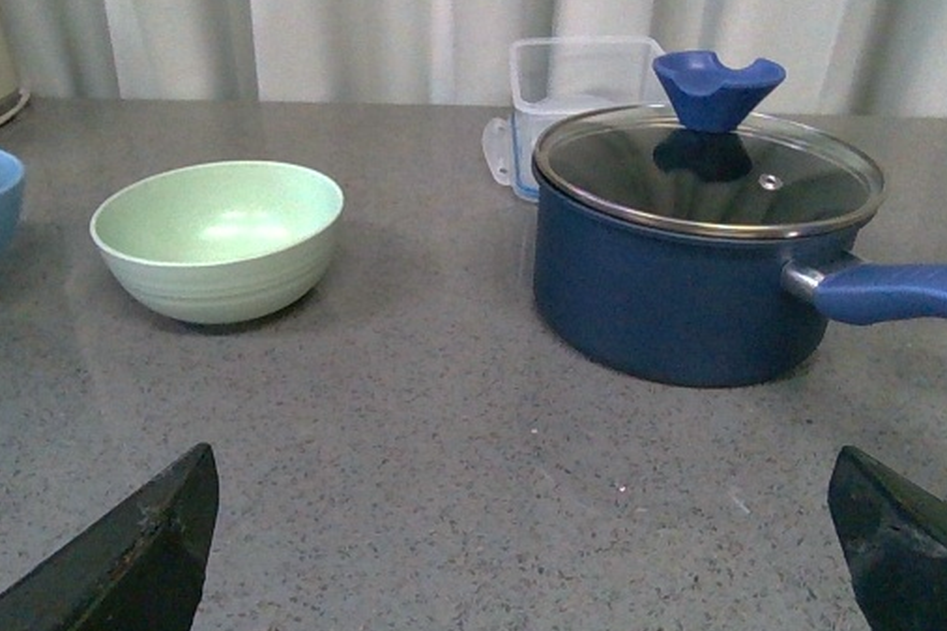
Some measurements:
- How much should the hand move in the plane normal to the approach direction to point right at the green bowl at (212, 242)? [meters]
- 0.155 m left; 0.131 m down
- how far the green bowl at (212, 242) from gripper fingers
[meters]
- 0.395 m
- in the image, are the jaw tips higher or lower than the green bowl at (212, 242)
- lower
